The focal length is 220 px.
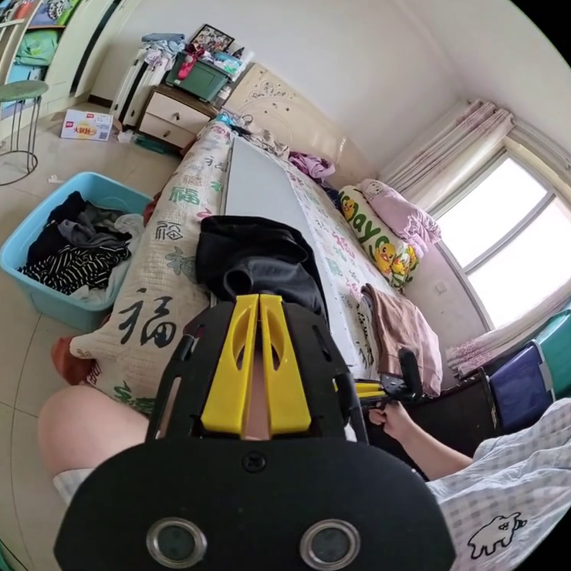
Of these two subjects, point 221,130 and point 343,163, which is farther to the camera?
point 343,163

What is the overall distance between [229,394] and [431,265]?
6.922 ft

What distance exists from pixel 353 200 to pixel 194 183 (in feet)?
5.050

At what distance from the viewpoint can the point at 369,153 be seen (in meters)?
2.225

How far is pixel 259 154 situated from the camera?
1.286 m

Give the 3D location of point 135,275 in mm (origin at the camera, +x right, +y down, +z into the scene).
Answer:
(-262, -19, 321)

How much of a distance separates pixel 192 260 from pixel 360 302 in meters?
0.670

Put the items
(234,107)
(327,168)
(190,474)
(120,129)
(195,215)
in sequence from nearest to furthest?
(190,474) → (195,215) → (120,129) → (234,107) → (327,168)

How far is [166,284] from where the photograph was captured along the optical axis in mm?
327

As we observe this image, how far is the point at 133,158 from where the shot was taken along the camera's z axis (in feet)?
3.642

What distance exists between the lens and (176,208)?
473 millimetres

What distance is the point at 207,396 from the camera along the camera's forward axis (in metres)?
0.065

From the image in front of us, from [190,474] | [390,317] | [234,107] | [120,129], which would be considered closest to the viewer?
[190,474]

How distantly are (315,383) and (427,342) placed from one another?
1.102 m

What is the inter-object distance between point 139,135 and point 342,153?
2008 mm

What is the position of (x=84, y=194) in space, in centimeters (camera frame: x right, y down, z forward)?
(-74.0, -35.8, 54.2)

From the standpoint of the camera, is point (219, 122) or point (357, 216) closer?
point (219, 122)

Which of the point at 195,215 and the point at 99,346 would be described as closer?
the point at 99,346

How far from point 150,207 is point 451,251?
7.797 feet

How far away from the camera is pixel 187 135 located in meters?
1.309

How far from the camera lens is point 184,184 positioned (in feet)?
1.872

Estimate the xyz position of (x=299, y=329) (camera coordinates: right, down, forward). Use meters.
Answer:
(0.007, 0.020, 0.098)

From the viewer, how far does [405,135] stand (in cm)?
204.6
